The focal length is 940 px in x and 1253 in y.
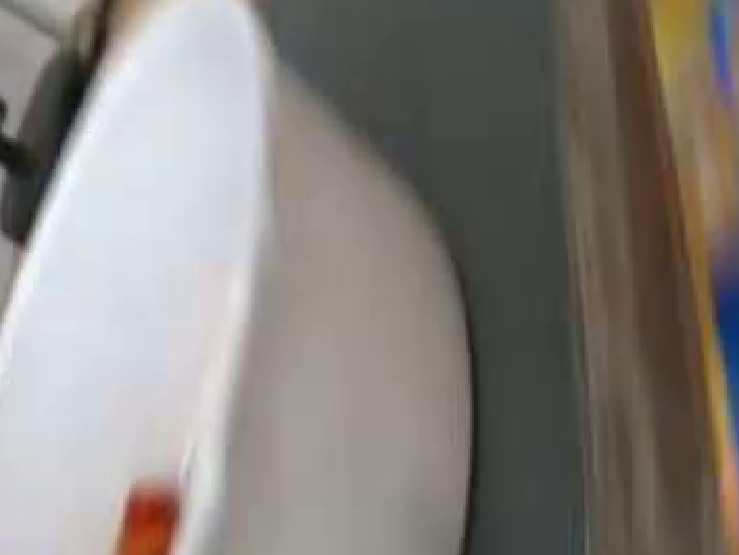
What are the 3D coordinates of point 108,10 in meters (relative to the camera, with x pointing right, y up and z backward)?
(-0.235, 0.181, -0.816)

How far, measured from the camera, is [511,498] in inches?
10.27

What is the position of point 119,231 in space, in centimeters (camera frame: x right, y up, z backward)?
(-10.4, 1.5, -38.0)

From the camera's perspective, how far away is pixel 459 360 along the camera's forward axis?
0.269 metres

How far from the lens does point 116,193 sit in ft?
1.228

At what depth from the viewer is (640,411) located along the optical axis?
9.18 inches

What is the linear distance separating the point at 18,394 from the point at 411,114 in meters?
0.184

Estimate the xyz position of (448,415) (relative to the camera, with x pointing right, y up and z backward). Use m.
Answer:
(0.021, -0.027, -0.258)

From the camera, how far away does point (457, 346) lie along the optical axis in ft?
0.892

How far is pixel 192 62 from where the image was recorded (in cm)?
33.0

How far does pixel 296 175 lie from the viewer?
0.227 meters

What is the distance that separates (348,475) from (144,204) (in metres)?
0.182

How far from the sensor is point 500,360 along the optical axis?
0.278 m

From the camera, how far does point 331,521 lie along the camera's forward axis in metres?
0.221

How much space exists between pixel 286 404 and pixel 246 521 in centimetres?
2.1
